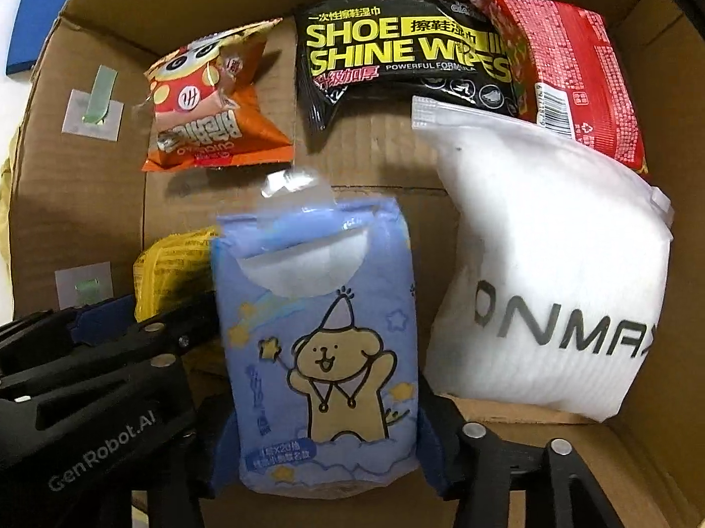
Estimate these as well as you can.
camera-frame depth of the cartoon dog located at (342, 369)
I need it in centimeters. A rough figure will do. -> 8 cm, roughly.
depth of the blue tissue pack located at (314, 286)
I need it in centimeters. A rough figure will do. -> 8 cm, roughly.
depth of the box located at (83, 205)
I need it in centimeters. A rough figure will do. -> 14 cm, roughly.
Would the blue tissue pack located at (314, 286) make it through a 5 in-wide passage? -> yep
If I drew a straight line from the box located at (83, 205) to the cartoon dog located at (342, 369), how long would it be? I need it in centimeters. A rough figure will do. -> Straight line: 17 cm.
